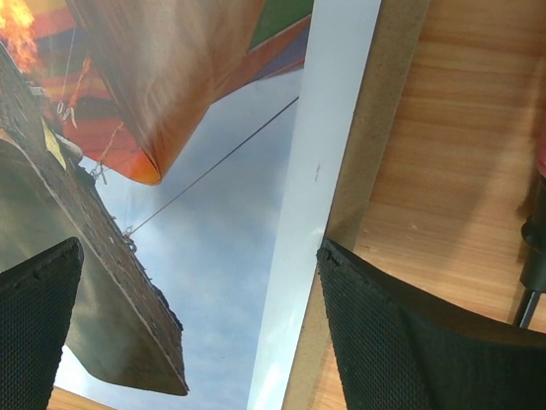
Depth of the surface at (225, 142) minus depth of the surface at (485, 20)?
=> 29 mm
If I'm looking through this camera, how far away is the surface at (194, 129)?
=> 140 mm
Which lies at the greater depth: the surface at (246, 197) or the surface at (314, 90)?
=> the surface at (246, 197)
